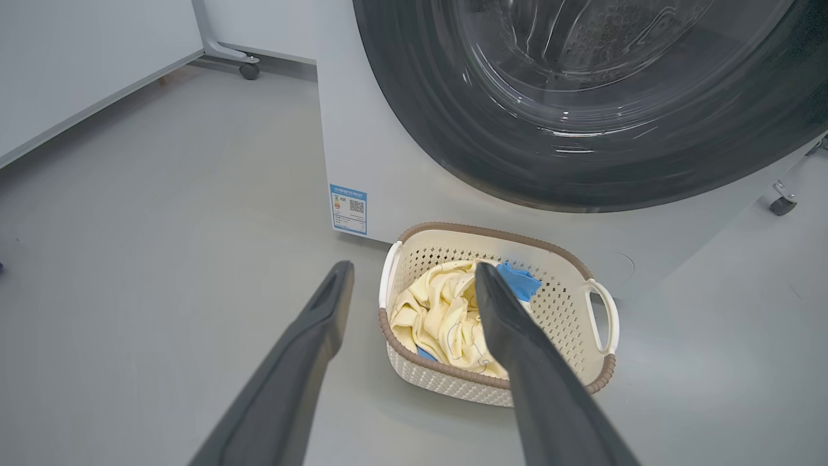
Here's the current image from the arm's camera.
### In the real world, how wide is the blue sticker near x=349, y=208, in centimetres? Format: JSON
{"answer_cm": 6.4}

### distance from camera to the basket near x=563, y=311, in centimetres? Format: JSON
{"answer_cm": 46.5}

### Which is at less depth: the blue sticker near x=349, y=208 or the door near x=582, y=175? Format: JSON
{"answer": "door"}

